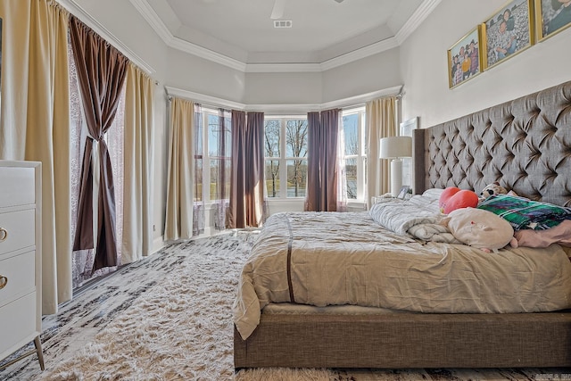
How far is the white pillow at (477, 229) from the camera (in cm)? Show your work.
Opposite edges: (445, 217), (512, 239)
Physical span ≈ 37.0 cm
Span in the image = √((512 − 445)² + (239 − 217)²) = 71 px
Focal length ≈ 280 px
Depth = focal length × physical span / span in the image = 280 × 37.0 / 71 = 145.9 cm
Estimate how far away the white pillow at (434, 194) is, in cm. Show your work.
Opposite edges: (421, 194), (441, 194)
Physical span ≈ 18.8 cm
Span in the image = 441 − 421 = 20 px
Depth = focal length × physical span / span in the image = 280 × 18.8 / 20 = 263.2 cm
